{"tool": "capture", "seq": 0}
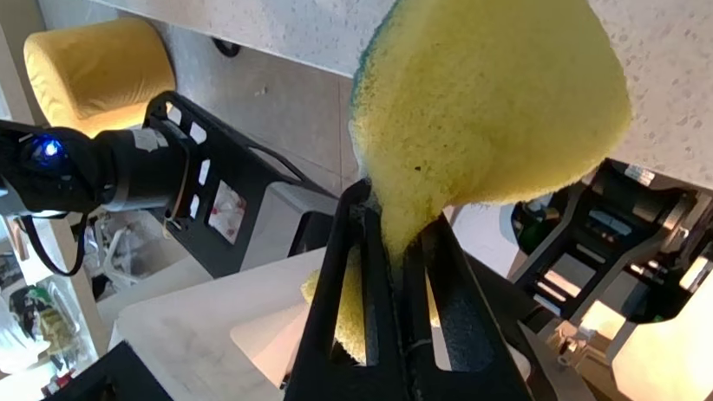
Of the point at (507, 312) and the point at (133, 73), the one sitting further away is the point at (133, 73).
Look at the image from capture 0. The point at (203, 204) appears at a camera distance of two feet.
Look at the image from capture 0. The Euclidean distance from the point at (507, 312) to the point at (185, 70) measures seven feet.
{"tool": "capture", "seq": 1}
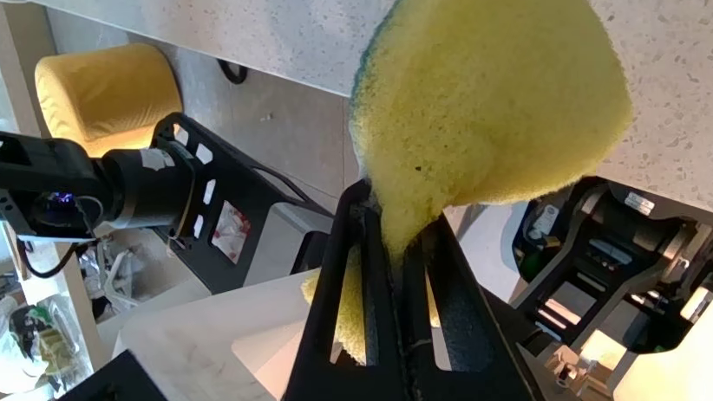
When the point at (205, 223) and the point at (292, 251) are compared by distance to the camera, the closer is the point at (292, 251).
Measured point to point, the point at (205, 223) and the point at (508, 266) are two feet apart.
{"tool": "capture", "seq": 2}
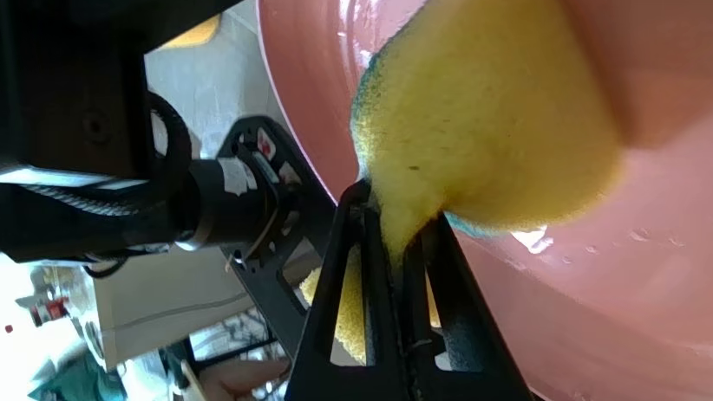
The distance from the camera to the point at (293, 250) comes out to two feet.
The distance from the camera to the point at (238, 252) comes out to two feet.
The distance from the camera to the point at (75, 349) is thirteen feet.
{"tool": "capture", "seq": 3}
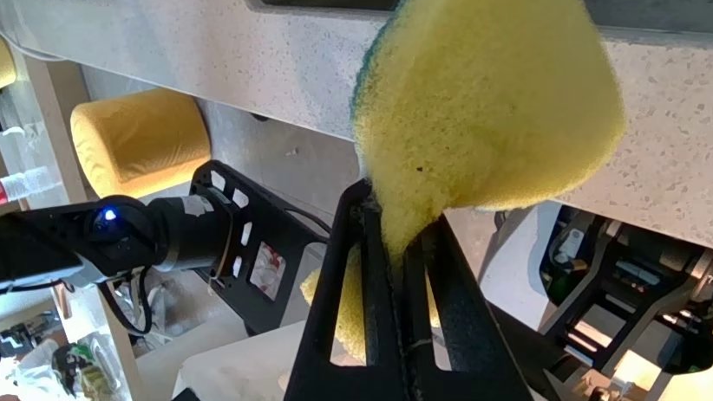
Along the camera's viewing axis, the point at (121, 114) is seven feet out.
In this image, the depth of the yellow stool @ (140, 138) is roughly seven feet.
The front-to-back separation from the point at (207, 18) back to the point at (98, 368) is three feet.
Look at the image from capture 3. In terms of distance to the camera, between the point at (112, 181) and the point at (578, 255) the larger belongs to the point at (112, 181).
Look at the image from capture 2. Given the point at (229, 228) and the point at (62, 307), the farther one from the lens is the point at (62, 307).
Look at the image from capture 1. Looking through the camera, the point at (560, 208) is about three feet away.
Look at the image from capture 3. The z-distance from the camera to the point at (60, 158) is four feet.
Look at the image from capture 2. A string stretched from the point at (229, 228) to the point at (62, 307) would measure four feet.
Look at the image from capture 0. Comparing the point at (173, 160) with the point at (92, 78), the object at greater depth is the point at (92, 78).
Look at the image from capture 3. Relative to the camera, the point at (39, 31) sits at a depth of three feet.
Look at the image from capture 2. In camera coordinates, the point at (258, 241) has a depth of two feet.
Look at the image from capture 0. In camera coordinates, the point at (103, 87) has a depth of seven feet.
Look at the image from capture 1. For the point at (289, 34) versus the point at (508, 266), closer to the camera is the point at (289, 34).
